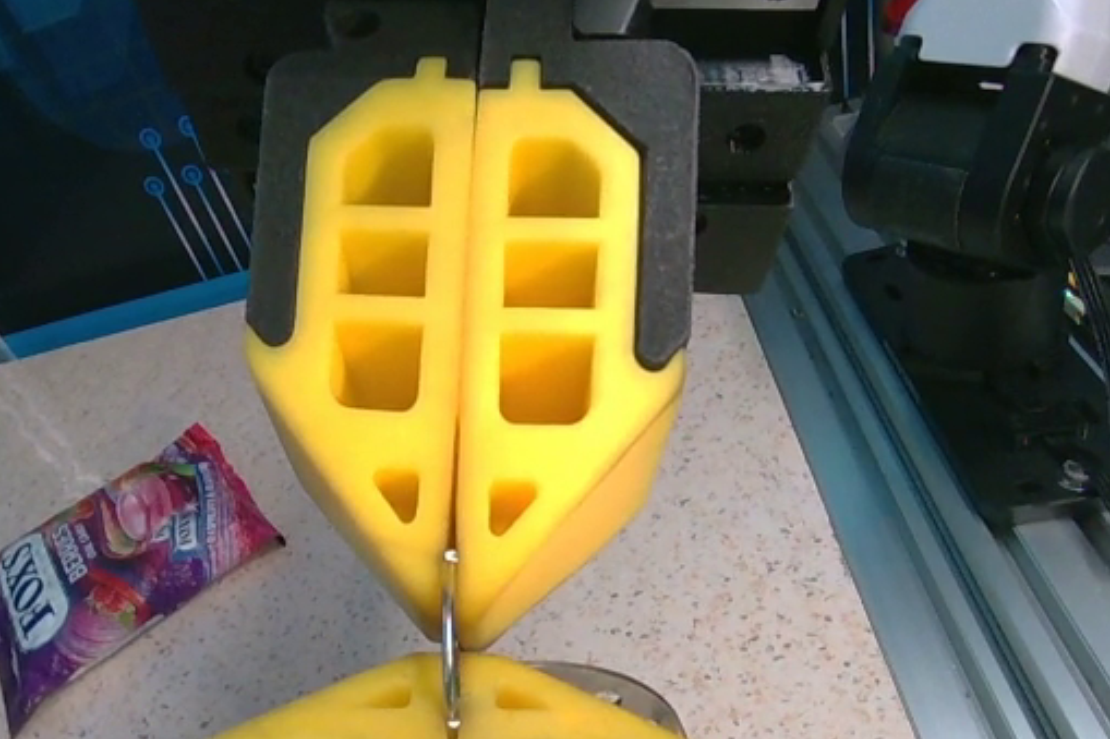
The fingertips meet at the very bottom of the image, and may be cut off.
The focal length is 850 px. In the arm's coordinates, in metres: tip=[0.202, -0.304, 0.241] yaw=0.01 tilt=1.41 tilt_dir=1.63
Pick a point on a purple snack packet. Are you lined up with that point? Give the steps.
Purple snack packet: at (121, 559)
Going straight down, the gripper lands at: (454, 705)
Offset right in the picture ≈ -0.250 m
Offset up in the picture ≈ 0.251 m
Picture right, in the arm's axes = (cos(yaw), sin(yaw)) = (cos(0.01), sin(0.01)) = (1.000, 0.010)
Picture up, in the arm's axes = (-sin(yaw), cos(yaw)) = (-0.010, 1.000)
Move = offset right × picture right + offset up × picture up = -0.250 × (1.000, 0.010) + 0.251 × (-0.010, 1.000) = (-0.253, 0.248) m
Target = tip + move = (0.202, -0.304) + (-0.253, 0.248) = (-0.051, -0.056) m
Length of the move = √((-0.253)² + 0.248²) = 0.354 m
Lined up (within 0.02 m)? 0.354 ≥ 0.02, so no
